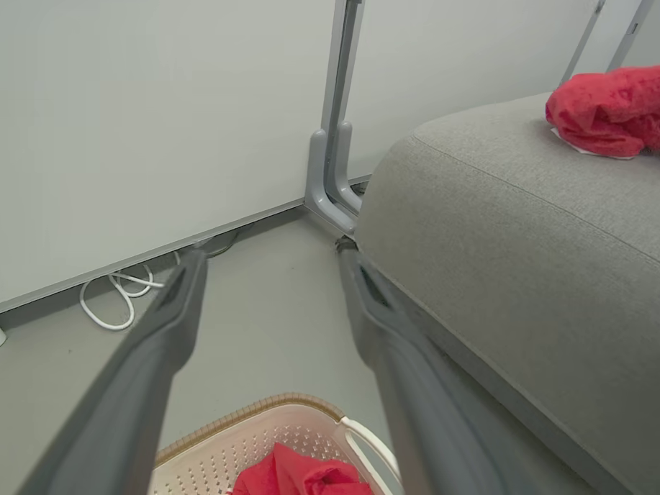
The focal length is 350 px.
If I'm looking through this camera, how far away is the surface at <649, 394>?
From the lens, the surface at <649, 394> is about 347 millimetres away.
Which one's nearer, the surface at <325, 187> or the surface at <543, 439>?
Depth-wise, of the surface at <325, 187> and the surface at <543, 439>, the nearer is the surface at <543, 439>.
checking depth order, the surface at <584, 410> or the surface at <258, 289> nearer the camera?
The nearer to the camera, of the surface at <584, 410> and the surface at <258, 289>, is the surface at <584, 410>.
Is it more than 3000 millimetres from the camera to the surface at <602, 9>? (yes/no)
No.
What's the range from the camera to the surface at <544, 443>?
The camera sees the surface at <544, 443> at a depth of 480 millimetres.
